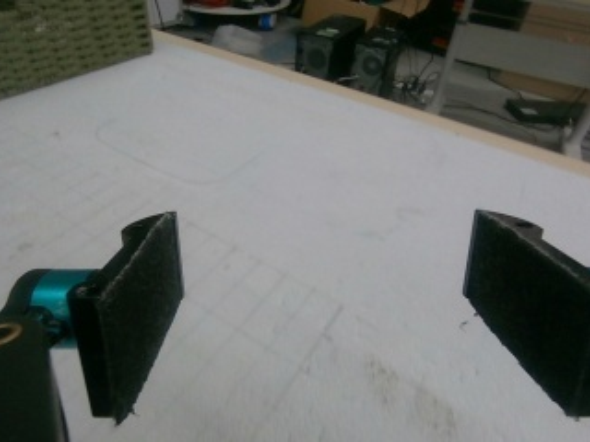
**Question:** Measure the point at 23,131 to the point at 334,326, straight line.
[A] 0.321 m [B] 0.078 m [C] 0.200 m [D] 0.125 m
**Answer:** A

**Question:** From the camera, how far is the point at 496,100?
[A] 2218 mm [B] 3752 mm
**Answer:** A

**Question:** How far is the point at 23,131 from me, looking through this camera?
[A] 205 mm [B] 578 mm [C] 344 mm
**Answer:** C

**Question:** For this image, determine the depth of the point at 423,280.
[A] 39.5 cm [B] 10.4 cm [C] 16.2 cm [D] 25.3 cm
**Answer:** D

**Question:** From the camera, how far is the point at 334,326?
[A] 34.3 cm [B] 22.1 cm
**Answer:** B

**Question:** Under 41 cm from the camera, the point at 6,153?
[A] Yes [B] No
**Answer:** A

